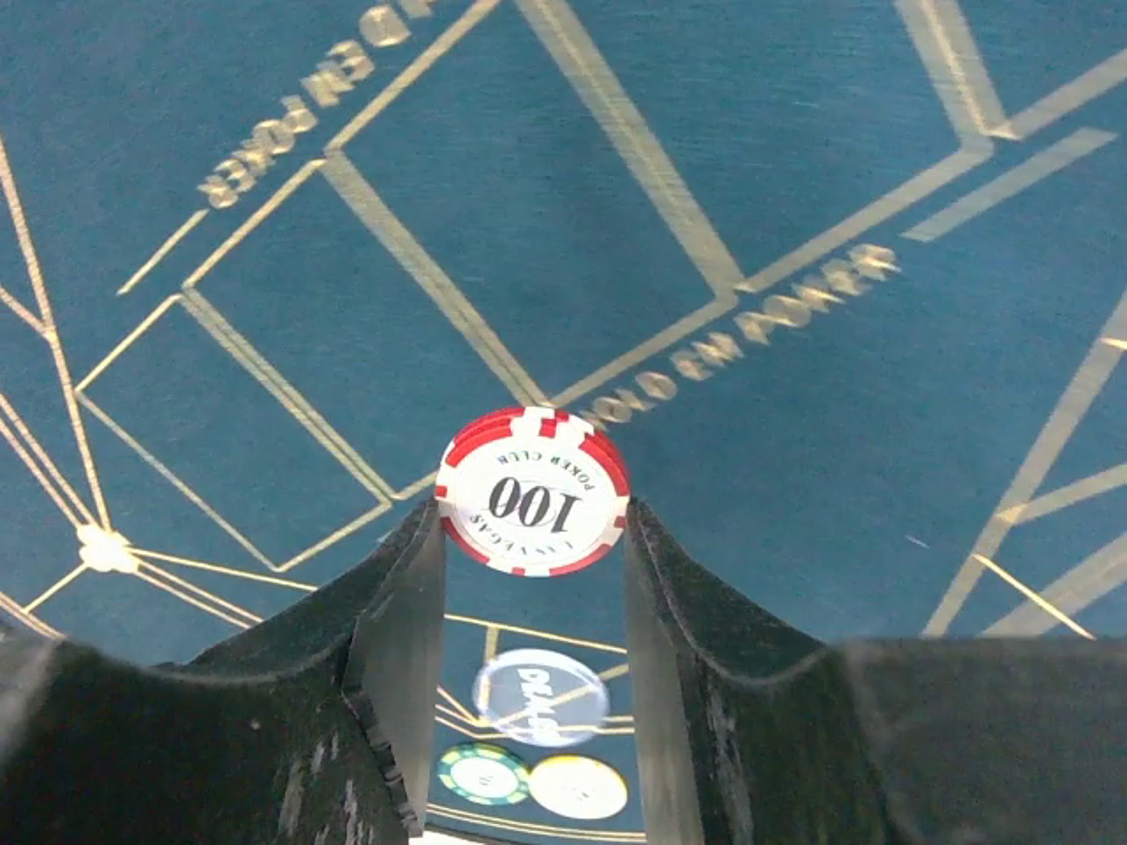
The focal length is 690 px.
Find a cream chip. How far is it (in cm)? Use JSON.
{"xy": [580, 786], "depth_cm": 29.1}
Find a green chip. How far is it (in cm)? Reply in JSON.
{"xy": [479, 773], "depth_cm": 29.5}
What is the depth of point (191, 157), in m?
0.175
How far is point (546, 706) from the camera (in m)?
0.263
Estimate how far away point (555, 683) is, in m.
0.256
